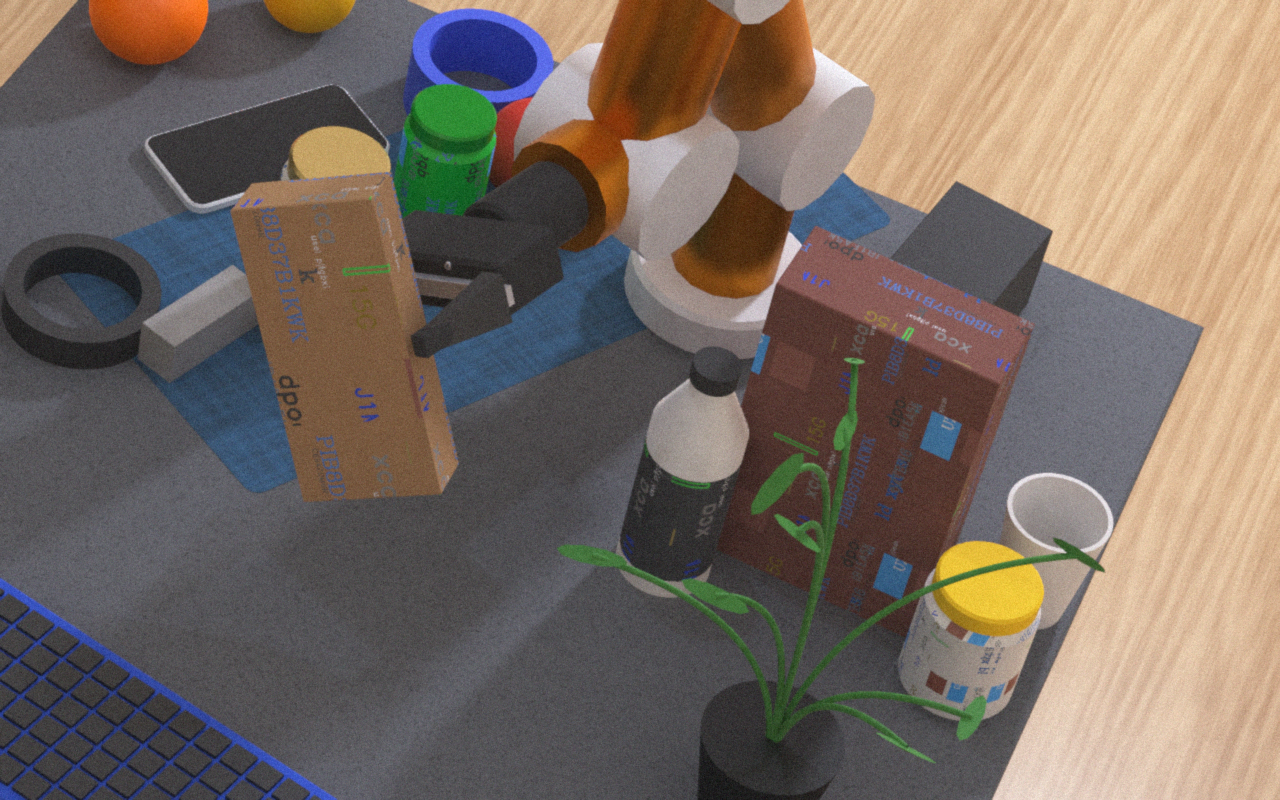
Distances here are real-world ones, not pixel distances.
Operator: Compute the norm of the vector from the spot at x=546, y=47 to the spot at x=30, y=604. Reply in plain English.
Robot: I'd say 2.0 feet.
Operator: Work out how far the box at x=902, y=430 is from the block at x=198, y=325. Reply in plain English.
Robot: Somewhere around 1.5 feet.
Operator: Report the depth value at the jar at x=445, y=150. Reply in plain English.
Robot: Looks like 8.3 feet.
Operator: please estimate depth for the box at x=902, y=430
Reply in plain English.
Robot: About 7.6 feet.
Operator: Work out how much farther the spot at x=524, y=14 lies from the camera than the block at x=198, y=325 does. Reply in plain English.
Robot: Roughly 4.4 feet.
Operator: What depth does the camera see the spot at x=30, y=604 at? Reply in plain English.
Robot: The camera is 7.6 feet from the spot at x=30, y=604.
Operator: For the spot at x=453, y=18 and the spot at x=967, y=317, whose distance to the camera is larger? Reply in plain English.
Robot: The spot at x=453, y=18 lies farther out.
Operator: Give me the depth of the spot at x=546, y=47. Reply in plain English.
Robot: Its depth is about 8.9 feet.
